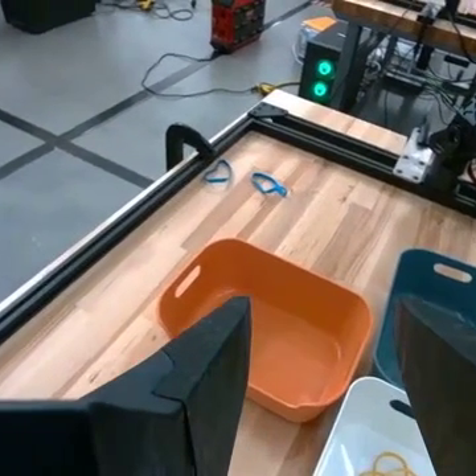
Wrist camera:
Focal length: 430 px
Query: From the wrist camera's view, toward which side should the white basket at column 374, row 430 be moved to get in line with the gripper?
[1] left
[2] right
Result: 1
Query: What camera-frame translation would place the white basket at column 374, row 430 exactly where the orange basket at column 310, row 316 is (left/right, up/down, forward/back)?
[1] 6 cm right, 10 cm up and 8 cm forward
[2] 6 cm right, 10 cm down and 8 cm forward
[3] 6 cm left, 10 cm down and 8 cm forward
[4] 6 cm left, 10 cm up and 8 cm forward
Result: 4
